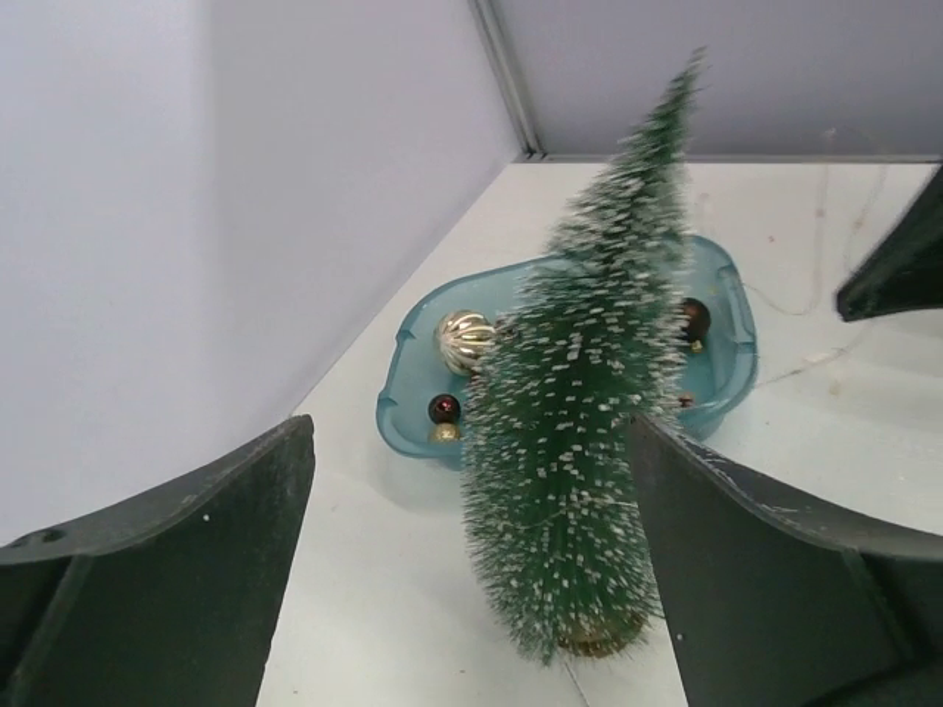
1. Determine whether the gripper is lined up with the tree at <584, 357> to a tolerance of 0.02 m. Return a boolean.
False
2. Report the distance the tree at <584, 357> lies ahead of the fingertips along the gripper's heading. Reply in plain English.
Looking down the gripper's axis, the fingertips are behind the tree at <584, 357> by 2.0 in.
